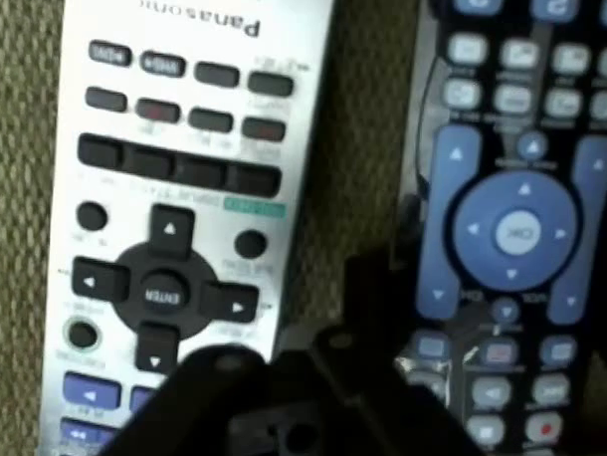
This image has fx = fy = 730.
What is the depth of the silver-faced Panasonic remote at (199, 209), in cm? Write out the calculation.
Physical span ~ 5.1 cm
Edges: (52, 200), (296, 215)
Span in pixels = sqrt((296 - 52)**2 + (215 - 200)**2) = 244 px
Distance = focal length * physical span / span in pixels = 730 * 5.1 / 244 = 15.3 cm
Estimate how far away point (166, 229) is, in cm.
15.2
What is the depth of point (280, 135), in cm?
14.9
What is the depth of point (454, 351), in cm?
15.0
